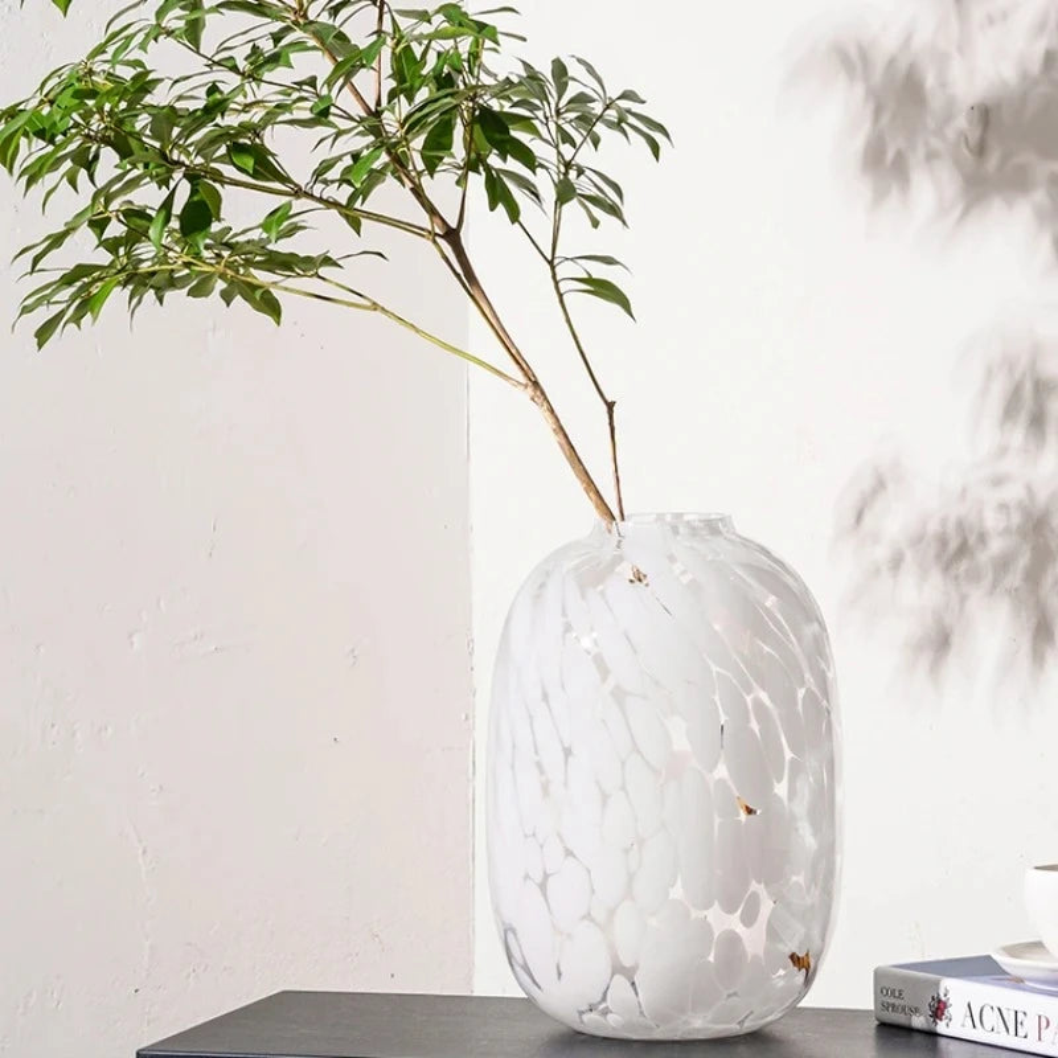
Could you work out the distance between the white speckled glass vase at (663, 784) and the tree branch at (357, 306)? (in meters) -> 0.33 meters.
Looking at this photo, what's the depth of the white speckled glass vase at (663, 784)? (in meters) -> 1.25 meters.
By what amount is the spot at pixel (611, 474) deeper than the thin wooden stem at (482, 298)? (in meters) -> 0.31 meters.
